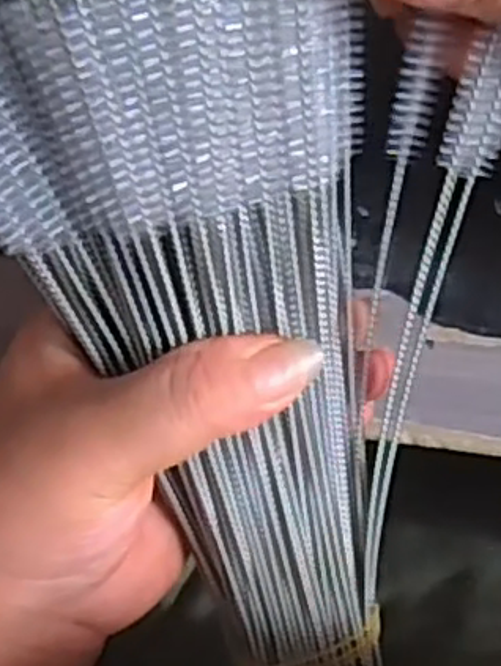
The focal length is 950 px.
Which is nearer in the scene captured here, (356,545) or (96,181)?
(96,181)

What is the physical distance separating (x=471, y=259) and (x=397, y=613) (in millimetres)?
123

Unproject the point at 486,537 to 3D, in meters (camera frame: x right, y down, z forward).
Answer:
(0.084, 0.073, 0.336)

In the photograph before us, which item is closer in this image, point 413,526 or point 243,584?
point 243,584

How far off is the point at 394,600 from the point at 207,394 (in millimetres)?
150

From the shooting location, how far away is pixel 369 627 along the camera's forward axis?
27.8 cm

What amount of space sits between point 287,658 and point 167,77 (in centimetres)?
16.2

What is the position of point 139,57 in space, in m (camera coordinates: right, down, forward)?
(-0.024, -0.061, 0.212)

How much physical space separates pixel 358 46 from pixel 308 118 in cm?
2.0

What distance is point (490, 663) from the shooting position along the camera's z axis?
0.940ft

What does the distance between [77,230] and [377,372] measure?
87 mm

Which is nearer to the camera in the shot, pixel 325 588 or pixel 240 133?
pixel 240 133

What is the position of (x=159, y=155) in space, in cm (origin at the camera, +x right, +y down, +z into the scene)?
(-2.1, -4.1, 22.0)

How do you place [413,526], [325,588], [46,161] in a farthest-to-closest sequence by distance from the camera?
[413,526]
[325,588]
[46,161]

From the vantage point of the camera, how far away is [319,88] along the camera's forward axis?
0.736 ft

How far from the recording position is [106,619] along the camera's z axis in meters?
0.252

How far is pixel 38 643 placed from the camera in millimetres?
244

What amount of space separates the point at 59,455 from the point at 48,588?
0.130ft

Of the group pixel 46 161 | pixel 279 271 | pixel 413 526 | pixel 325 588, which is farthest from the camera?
pixel 413 526

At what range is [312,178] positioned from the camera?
0.756 feet

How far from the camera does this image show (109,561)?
240 mm

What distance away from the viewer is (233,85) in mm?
221

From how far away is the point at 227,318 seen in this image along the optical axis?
23.6cm
